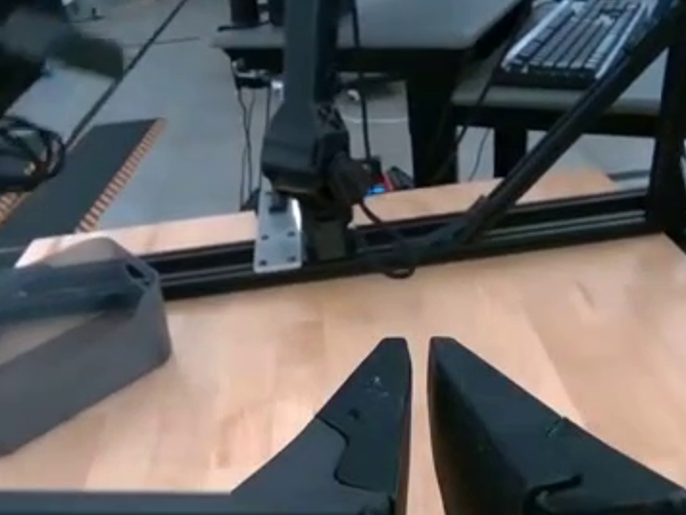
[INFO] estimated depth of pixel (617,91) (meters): 0.574
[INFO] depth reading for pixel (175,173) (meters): 3.025
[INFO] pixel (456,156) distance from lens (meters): 0.976
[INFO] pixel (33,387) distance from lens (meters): 0.492
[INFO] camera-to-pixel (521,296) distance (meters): 0.594
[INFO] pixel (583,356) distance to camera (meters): 0.515
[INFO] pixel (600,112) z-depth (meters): 0.581
